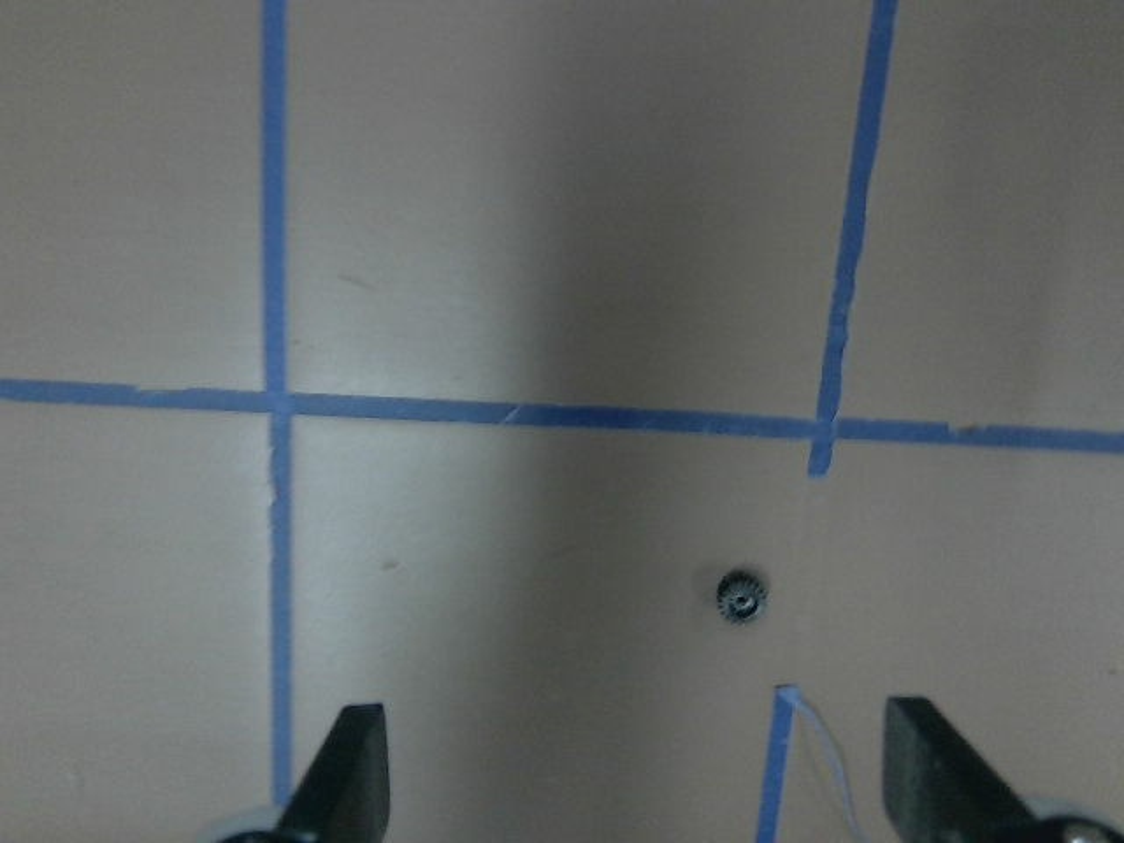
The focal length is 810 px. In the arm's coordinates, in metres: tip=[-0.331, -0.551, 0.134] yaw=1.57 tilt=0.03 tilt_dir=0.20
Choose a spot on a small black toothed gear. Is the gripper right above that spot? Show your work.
Small black toothed gear: pixel (743, 596)
Where the gripper would land: (596, 496)
Offset right in the picture ≈ 0.064 m
Offset up in the picture ≈ -0.048 m
Picture right, in the arm's axes = (cos(yaw), sin(yaw)) = (cos(1.57), sin(1.57)) = (0.001, 1.000)
Picture up, in the arm's axes = (-sin(yaw), cos(yaw)) = (-1.000, 0.001)
Move = offset right * picture right + offset up * picture up = 0.064 * (0.001, 1.000) + (-0.048) * (-1.000, 0.001) = (0.048, 0.064) m
Target = tip + move = (-0.331, -0.551) + (0.048, 0.064) = (-0.283, -0.487) m
Distance to move = sqrt(0.048^2 + 0.064^2) = 0.080 m
Lined up (within 0.02 m)? 0.080 >= 0.02, so no
